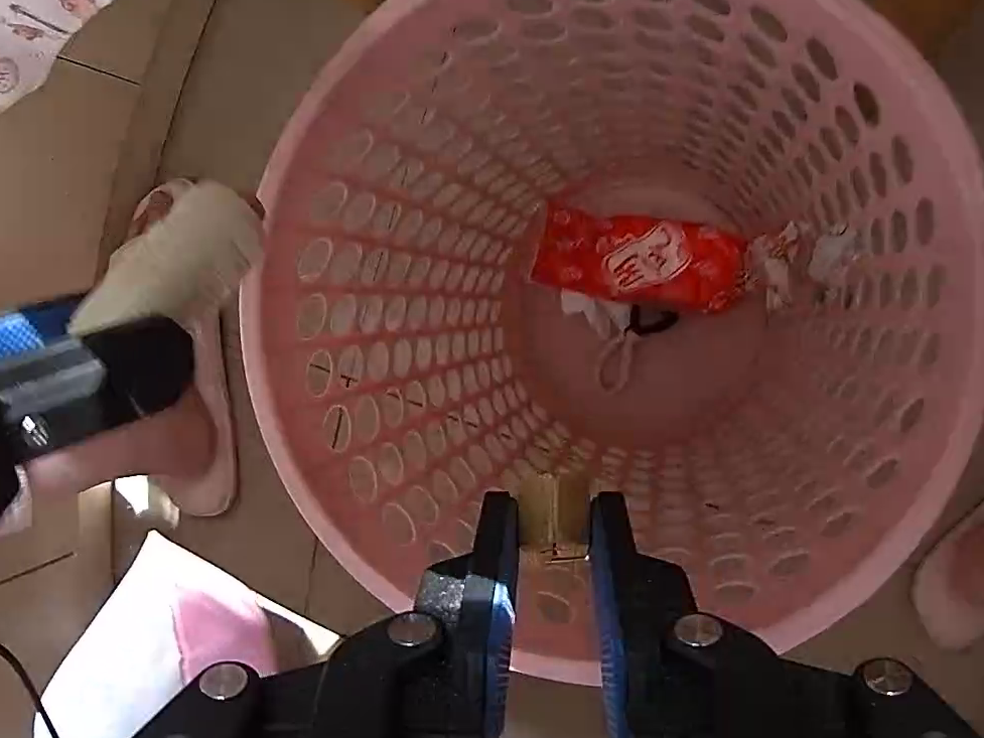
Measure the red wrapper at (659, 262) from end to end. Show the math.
Real span ≈ 12.4 cm
Opposite edges: (538, 245), (746, 275)
Apparent span = √((746 - 538)² + (275 - 245)²) = 210 px
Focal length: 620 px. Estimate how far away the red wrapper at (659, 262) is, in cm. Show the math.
Distance from the camera = focal length × real span / apparent span = 620 × 12.4 / 210 = 36.6 cm
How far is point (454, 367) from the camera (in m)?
0.316
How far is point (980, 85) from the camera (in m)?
0.316
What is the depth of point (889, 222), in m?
0.196
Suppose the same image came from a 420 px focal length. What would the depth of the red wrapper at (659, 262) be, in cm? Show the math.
Distance from the camera = focal length × real span / apparent span = 420 × 12.4 / 210 = 24.8 cm
